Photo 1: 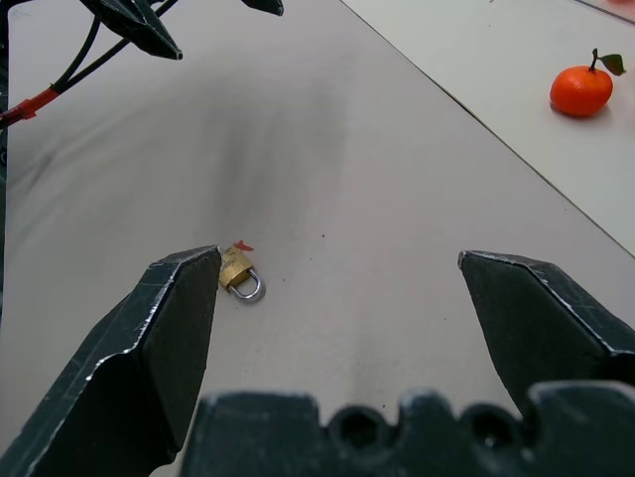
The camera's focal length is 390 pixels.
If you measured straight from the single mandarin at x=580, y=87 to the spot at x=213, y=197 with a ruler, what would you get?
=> 291 millimetres
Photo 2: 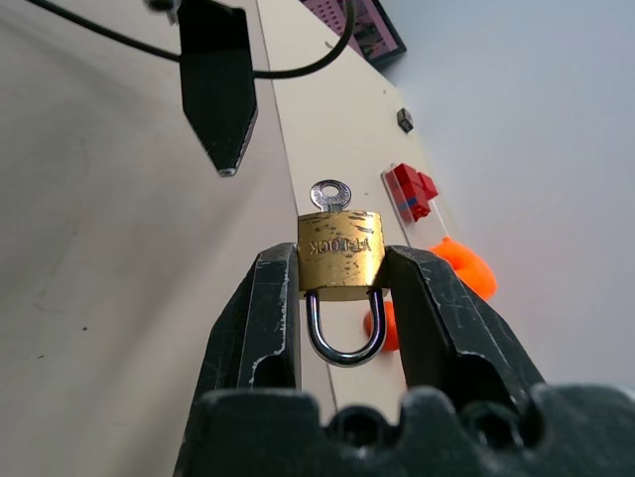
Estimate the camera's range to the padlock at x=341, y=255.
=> 104 millimetres
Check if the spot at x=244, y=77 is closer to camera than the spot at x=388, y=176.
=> yes
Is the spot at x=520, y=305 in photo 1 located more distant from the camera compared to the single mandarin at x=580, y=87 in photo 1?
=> no
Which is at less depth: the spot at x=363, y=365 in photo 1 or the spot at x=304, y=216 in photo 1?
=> the spot at x=363, y=365 in photo 1
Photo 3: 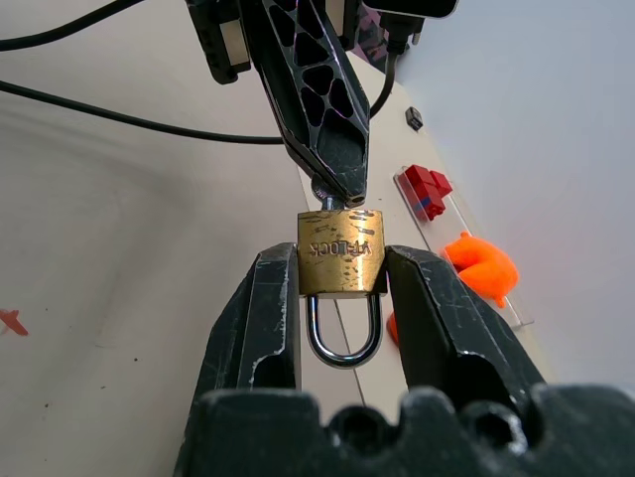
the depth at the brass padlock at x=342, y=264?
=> 106 millimetres
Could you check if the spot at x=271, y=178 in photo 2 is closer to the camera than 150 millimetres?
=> no
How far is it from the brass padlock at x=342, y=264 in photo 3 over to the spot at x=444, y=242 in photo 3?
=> 476 millimetres
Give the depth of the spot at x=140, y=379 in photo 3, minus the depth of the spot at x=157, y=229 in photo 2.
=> -31 millimetres
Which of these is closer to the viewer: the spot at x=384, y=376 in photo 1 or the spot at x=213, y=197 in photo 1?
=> the spot at x=384, y=376 in photo 1
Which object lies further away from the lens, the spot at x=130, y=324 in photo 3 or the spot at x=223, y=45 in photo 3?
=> the spot at x=130, y=324 in photo 3
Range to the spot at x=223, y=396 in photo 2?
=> 58 millimetres
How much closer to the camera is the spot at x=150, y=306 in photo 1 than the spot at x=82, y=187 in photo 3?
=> 171 millimetres
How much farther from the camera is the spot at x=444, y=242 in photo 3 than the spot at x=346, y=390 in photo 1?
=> 340 millimetres
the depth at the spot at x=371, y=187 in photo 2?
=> 500 millimetres
